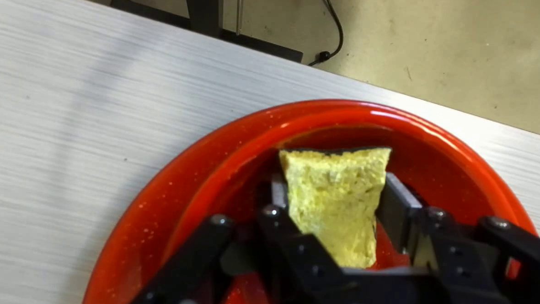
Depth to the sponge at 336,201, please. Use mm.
150
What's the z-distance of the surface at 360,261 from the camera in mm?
155
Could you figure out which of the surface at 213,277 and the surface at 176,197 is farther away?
surface at 176,197
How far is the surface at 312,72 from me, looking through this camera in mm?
202
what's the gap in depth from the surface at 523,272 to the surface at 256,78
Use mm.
89
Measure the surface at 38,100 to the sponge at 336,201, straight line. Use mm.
164
